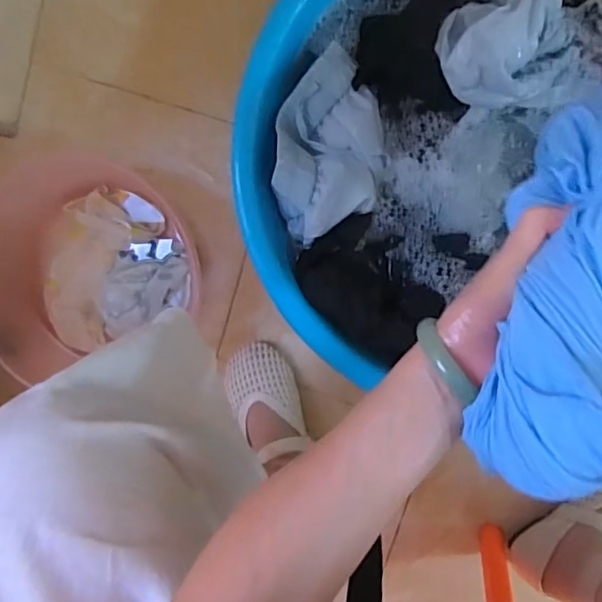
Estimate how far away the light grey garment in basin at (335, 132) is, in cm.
54.6
